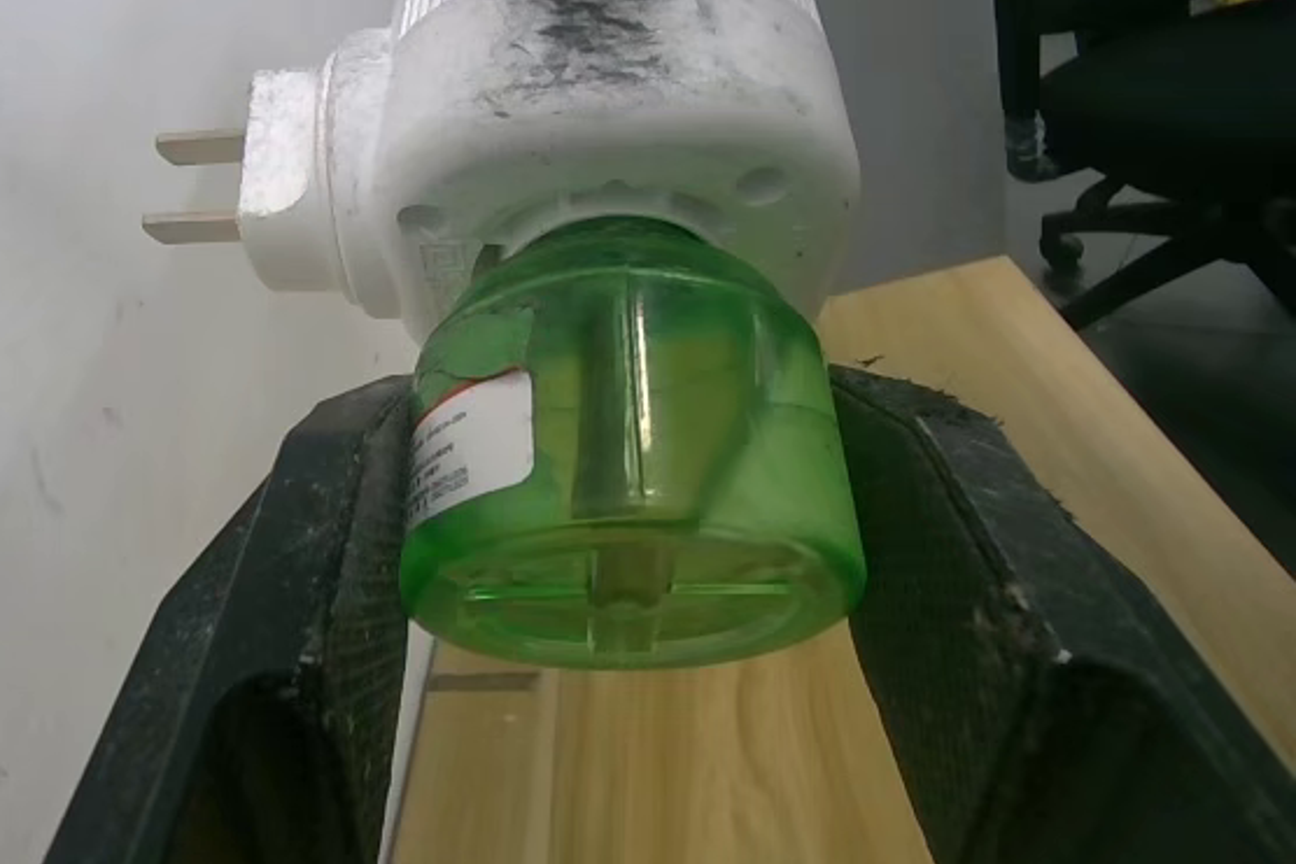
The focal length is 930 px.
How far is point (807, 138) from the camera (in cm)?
9.0
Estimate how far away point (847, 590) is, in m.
0.075
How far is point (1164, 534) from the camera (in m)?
0.316
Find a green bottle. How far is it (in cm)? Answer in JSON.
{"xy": [630, 490], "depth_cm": 7.0}
